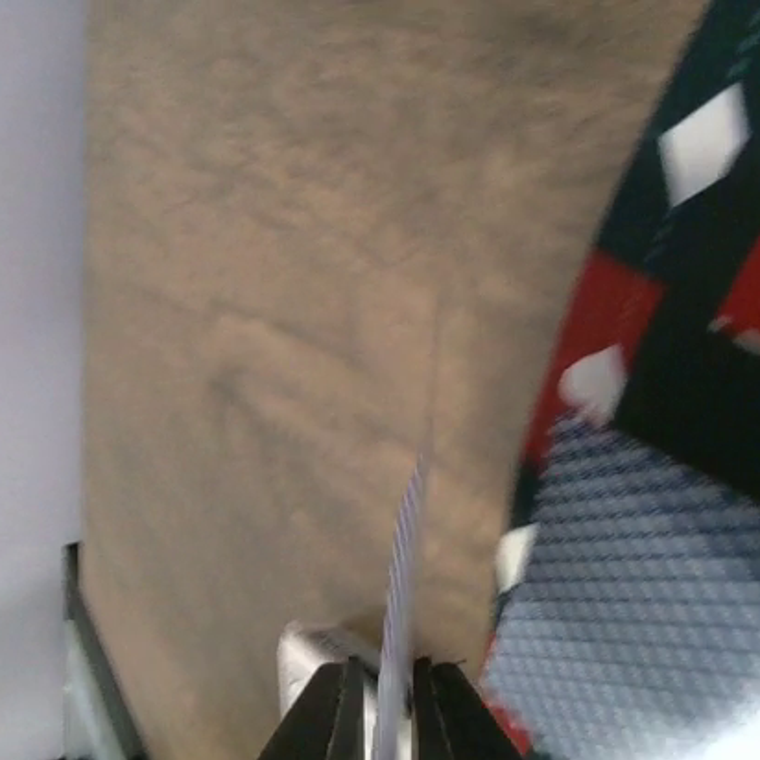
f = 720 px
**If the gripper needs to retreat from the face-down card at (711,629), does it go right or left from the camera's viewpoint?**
left

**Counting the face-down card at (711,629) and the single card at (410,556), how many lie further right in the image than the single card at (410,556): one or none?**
one

